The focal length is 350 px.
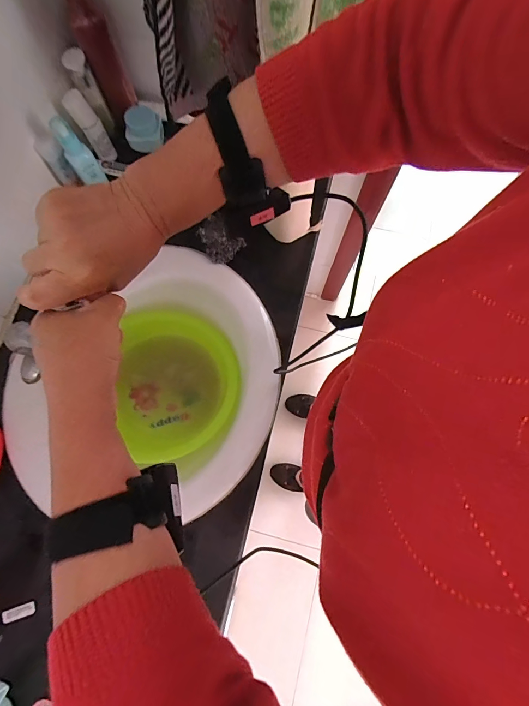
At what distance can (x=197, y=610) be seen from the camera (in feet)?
0.659

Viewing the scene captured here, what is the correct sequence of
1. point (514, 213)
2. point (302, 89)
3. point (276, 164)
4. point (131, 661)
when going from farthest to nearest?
point (276, 164), point (302, 89), point (514, 213), point (131, 661)

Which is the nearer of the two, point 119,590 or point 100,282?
point 119,590

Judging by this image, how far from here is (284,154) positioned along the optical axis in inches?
10.63

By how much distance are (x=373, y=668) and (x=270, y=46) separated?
60.6 cm

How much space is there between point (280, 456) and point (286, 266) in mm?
744

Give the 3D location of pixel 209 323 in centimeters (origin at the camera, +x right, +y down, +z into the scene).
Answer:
(-10.5, -5.6, 66.1)

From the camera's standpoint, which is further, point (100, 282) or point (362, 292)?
point (362, 292)

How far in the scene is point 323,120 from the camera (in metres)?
0.255

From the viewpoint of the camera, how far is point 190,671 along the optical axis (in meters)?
0.168

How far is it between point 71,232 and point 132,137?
53.0 centimetres

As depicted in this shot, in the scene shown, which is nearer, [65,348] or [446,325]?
[446,325]

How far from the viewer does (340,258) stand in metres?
1.291

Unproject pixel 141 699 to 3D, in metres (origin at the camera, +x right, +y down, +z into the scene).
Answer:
(-0.055, 0.155, 0.156)

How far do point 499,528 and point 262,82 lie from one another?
30.5 centimetres

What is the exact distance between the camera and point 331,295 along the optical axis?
145.3cm

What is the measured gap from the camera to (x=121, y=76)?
25.33 inches

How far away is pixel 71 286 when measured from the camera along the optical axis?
0.269m

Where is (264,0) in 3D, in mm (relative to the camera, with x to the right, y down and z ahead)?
(0, -405, 402)

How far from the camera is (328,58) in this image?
241mm

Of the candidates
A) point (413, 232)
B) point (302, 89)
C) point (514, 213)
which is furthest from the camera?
point (413, 232)

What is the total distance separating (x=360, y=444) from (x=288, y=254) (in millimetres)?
643

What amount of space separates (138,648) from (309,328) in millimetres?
1315
